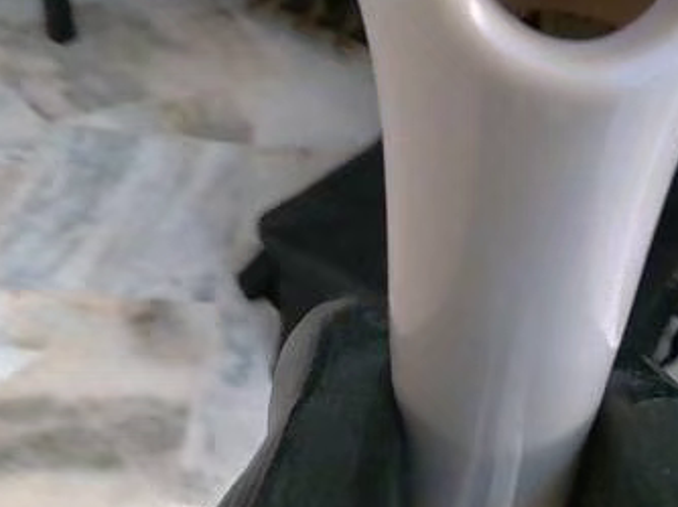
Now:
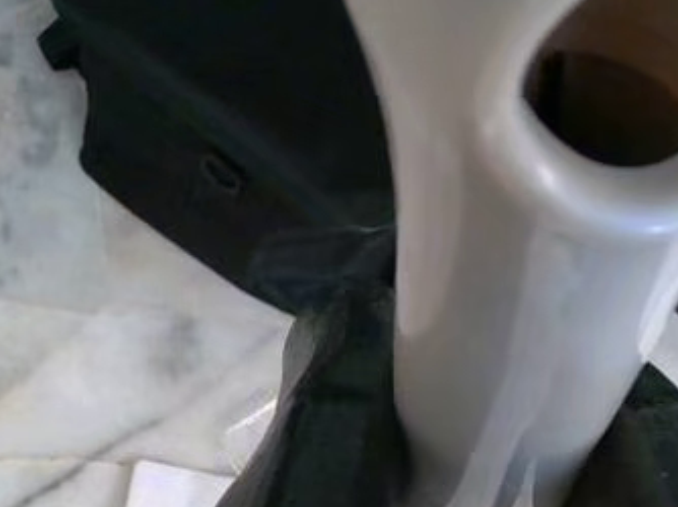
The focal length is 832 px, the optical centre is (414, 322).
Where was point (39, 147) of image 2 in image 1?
[237, 367]
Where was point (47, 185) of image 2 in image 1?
[244, 400]
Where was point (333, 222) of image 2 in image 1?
hidden
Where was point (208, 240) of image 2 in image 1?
hidden
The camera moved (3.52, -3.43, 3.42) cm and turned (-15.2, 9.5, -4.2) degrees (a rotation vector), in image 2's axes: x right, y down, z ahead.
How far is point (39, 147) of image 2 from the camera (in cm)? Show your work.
Match in image 1: (237, 367)
Lens distortion: small
Corrected for the turn = (237, 367) rotated by (15.2, -9.5, 4.2) degrees = (85, 120)
Shift in x = 85 - 39 = 46 px
Pixels from centre = 85 - 414 = -329 px
Depth = (focal length * move right - pixels from centre * move ahead) / shift = (832 * 3.52 - (-329) * 3.42) / 46 = (2928.64 - (-1125.18)) / 46 = 4053.82 / 46 = 88.1 cm
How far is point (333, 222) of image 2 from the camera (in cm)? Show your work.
Match in image 1: hidden, so can't triangulate
Depth by eye ≈ 69.0 cm
